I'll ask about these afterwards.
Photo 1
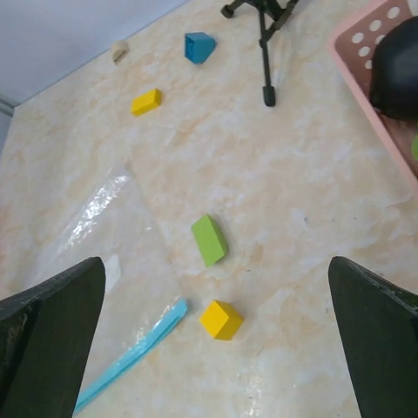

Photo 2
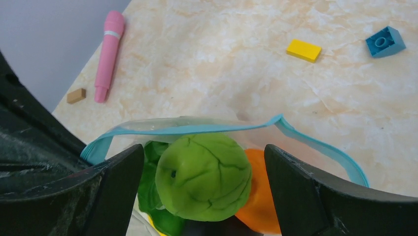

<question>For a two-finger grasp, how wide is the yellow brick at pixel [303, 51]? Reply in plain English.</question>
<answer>That'd be about 2.8 centimeters.</answer>
